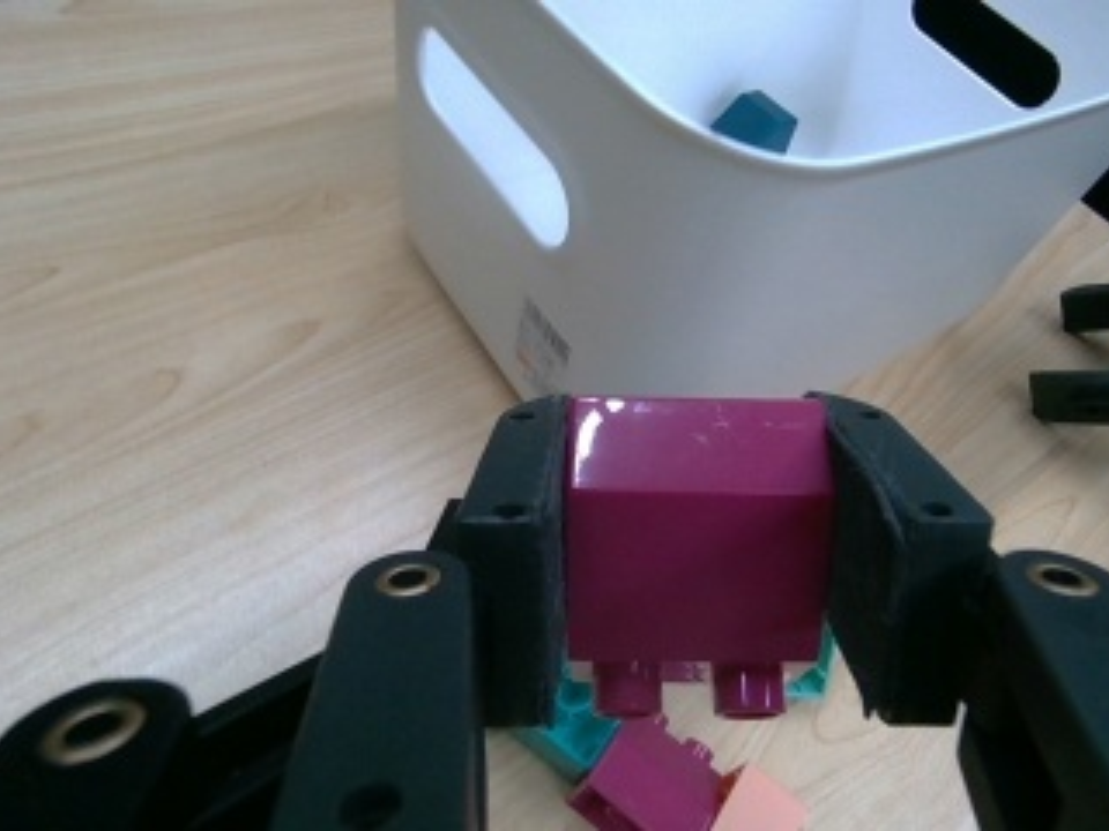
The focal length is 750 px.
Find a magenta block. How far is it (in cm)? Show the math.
Pixel: (698, 510)
Opposite edges: (698, 399), (698, 663)
Size in the image = 663 - 399 = 264 px
True size: about 3.4 cm
Distance = focal length * true size / size in the image = 750 * 3.4 / 264 = 9.7 cm
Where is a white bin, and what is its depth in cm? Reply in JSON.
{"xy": [660, 261], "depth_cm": 18.0}
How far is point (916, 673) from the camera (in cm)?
7.7
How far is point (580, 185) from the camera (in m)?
0.183
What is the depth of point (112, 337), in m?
0.260
